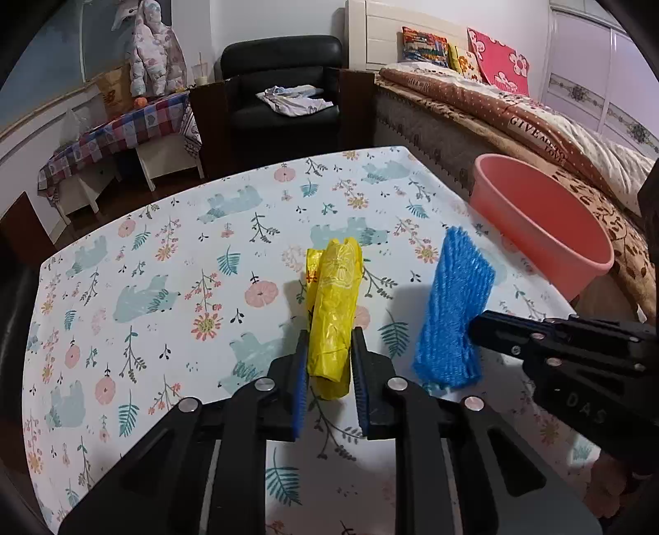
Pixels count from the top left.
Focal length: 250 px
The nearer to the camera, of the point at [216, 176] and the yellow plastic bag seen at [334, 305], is the yellow plastic bag seen at [334, 305].
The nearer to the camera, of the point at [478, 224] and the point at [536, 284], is the point at [536, 284].
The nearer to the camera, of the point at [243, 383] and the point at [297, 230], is the point at [243, 383].
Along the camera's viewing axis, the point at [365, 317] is 156 millimetres out.
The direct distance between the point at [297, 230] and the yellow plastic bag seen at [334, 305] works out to 108 millimetres.
